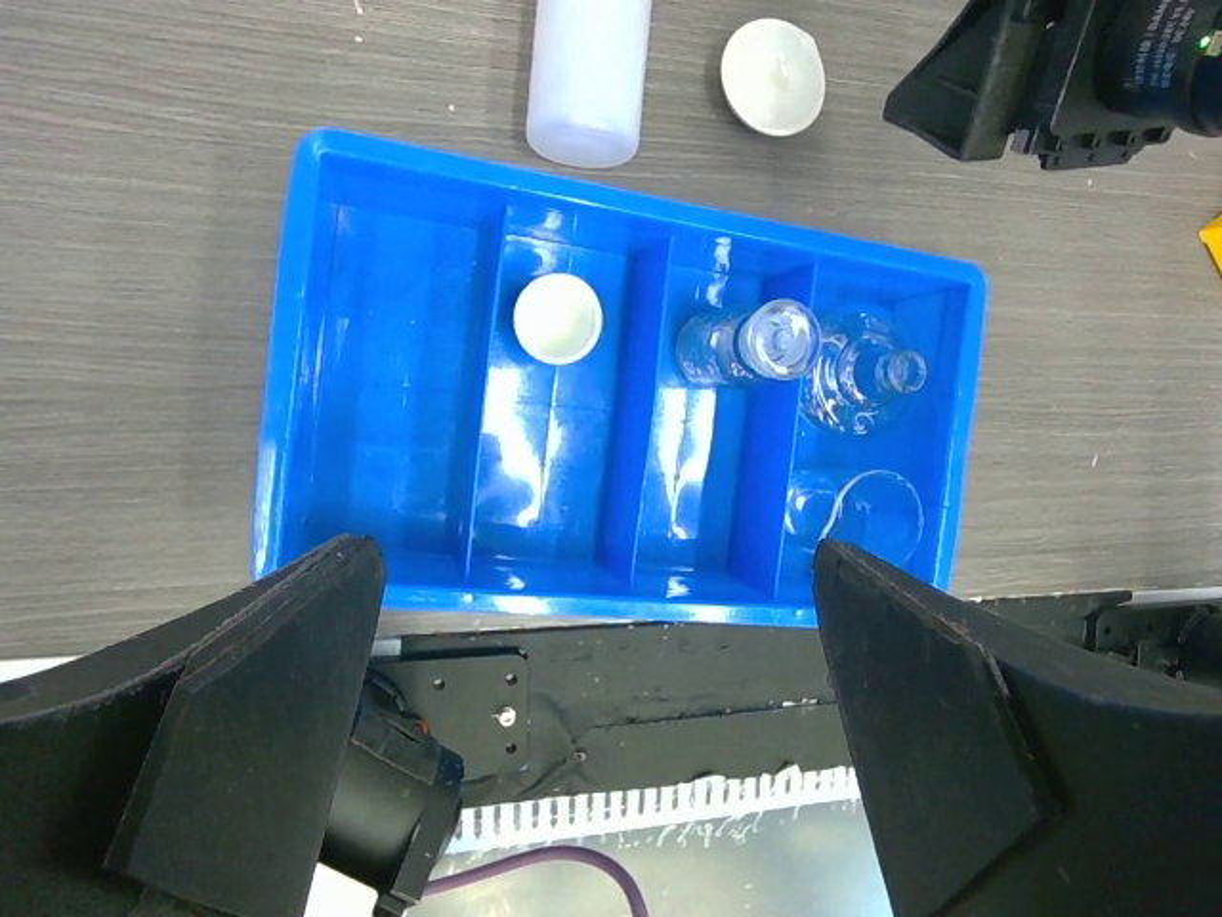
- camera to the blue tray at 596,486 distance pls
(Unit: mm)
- 431 mm
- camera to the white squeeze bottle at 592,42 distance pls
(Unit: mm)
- 365 mm
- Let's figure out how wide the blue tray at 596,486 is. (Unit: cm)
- 19.1 cm
